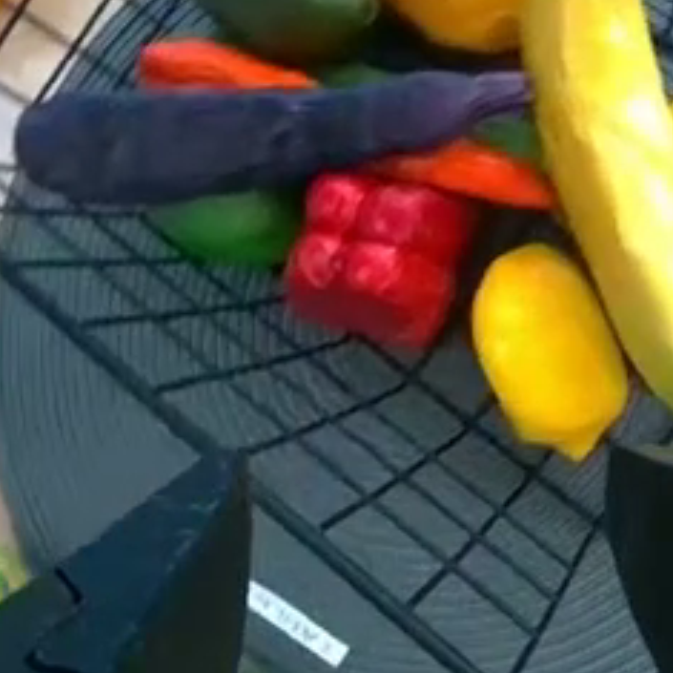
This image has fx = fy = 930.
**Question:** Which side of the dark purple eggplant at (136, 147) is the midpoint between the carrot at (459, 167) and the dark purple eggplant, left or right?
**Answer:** Right

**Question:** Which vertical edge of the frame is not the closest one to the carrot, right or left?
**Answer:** Left

